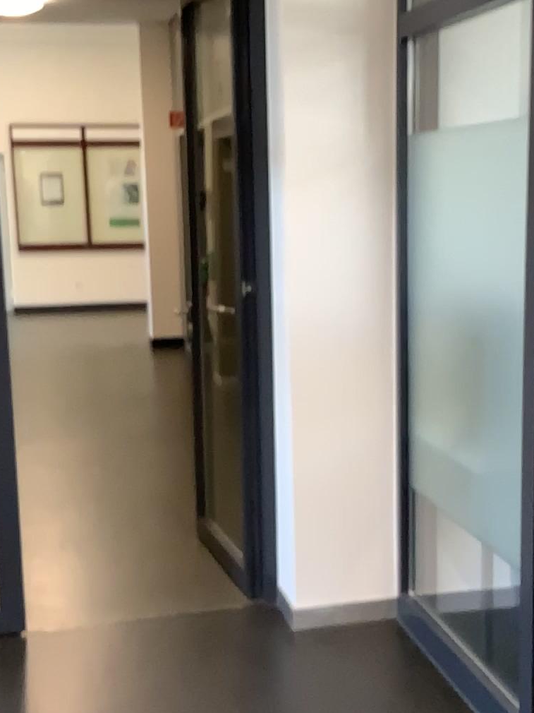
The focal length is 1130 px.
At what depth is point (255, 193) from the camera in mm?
4134

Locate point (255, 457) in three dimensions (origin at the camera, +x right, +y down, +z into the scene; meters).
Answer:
(-0.05, 0.39, 4.33)

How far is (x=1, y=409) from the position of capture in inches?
156

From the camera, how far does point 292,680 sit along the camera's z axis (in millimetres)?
3655

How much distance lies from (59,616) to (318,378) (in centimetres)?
133

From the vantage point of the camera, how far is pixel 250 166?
13.6ft

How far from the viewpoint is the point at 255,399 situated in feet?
14.2

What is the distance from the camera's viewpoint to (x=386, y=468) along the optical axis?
4.07m

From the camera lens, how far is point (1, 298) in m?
3.97

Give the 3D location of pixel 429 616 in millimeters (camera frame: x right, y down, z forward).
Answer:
(553, 885, 3829)

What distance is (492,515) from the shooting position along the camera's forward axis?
3.60 metres

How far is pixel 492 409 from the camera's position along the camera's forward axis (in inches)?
146

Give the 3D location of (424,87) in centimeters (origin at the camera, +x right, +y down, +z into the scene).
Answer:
(54, -93, 393)
